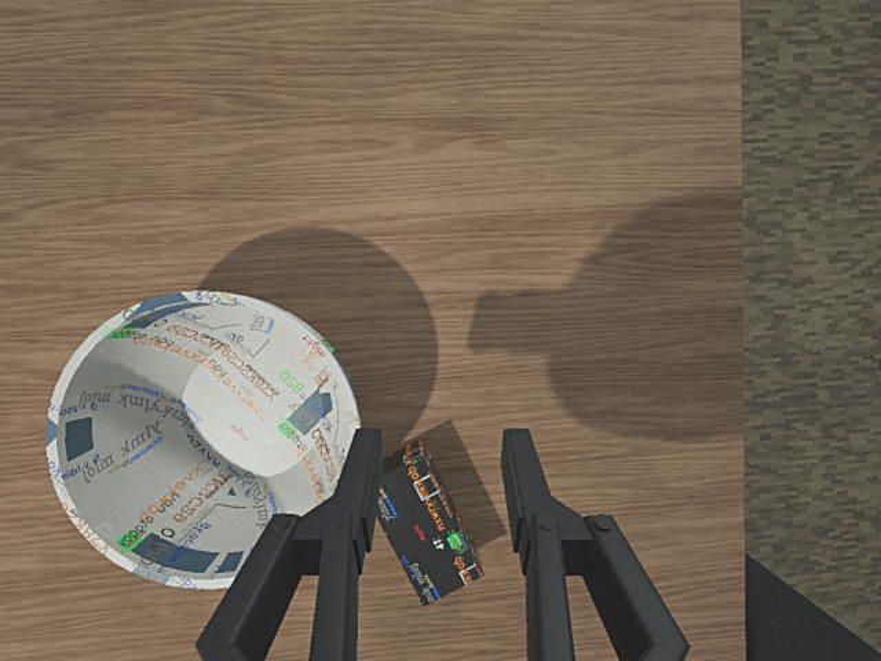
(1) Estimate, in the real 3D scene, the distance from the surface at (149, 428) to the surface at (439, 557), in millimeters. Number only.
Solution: 151
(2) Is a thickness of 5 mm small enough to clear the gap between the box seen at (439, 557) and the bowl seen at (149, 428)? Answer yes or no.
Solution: yes
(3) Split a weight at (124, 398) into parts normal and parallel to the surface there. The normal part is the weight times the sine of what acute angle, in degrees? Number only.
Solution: 24
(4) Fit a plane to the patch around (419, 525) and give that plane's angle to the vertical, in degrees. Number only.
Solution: 90
